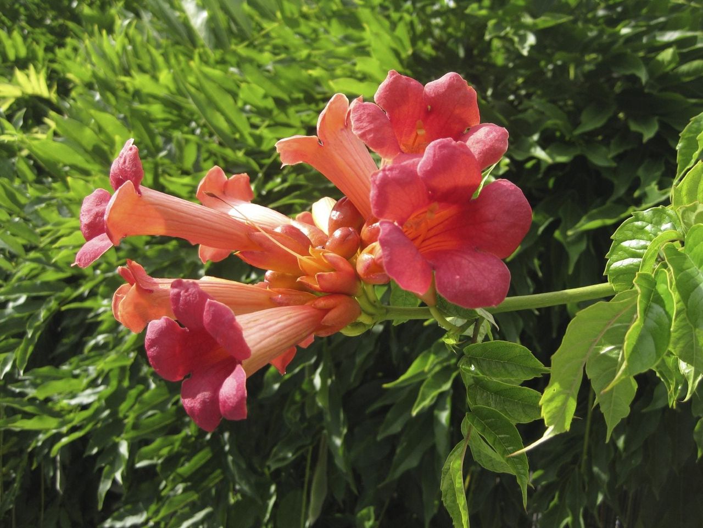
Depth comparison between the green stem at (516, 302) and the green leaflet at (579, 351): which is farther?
Looks like the green stem.
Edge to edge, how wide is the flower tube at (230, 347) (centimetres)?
It's about 4.5 cm across.
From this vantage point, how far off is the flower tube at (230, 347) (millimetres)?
It's about 273 mm away.
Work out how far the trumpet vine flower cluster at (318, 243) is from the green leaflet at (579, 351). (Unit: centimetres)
The distance is about 10.9 cm.
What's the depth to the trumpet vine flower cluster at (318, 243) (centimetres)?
Depth: 32.9 cm.
